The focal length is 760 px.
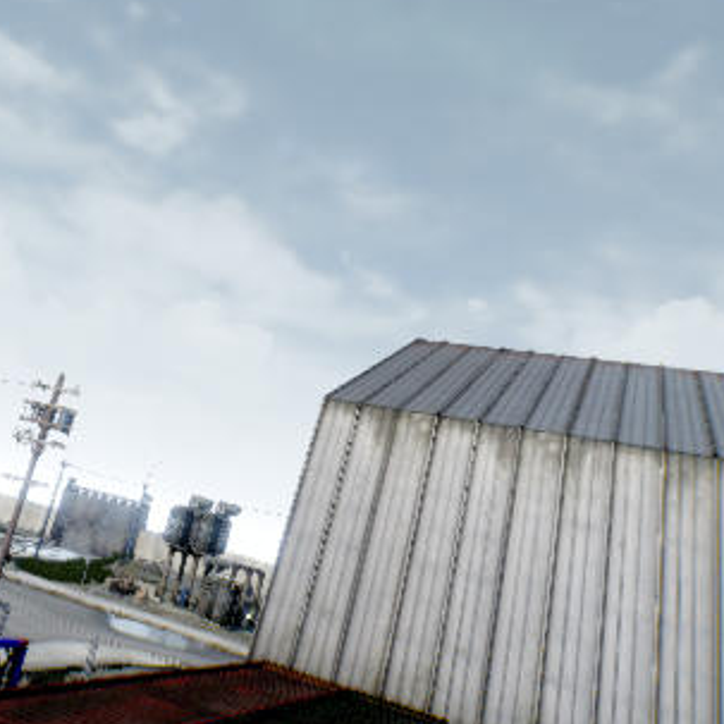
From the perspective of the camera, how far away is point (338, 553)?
2711cm

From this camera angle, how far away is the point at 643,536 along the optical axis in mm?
25263

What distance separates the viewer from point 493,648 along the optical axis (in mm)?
24747

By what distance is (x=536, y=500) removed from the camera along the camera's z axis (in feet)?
86.8

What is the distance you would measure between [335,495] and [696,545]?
11.1 meters

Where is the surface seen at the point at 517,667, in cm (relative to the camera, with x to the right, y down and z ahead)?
(424, 847, 2438)

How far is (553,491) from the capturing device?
26.5 meters

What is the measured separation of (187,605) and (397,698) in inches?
1411

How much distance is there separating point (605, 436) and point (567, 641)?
21.8ft

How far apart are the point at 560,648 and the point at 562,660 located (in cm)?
30

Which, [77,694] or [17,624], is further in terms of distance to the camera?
[17,624]

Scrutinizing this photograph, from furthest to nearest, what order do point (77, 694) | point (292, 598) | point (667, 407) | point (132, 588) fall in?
point (132, 588)
point (667, 407)
point (292, 598)
point (77, 694)

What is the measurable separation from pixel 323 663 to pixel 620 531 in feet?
32.6

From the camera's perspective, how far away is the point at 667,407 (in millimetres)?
31232

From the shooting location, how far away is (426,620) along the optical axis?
83.7 feet

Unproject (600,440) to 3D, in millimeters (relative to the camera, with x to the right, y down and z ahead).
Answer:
(7642, 2325, 26887)

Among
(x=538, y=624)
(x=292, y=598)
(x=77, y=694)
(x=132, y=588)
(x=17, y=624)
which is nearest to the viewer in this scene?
(x=77, y=694)

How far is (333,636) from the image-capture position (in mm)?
25892

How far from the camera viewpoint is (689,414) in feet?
99.8

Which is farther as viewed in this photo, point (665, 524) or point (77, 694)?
point (665, 524)

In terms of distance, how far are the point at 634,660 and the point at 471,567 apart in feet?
16.1

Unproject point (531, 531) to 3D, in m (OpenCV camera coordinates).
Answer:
(5.14, 5.06, 26.04)

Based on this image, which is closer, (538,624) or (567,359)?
(538,624)
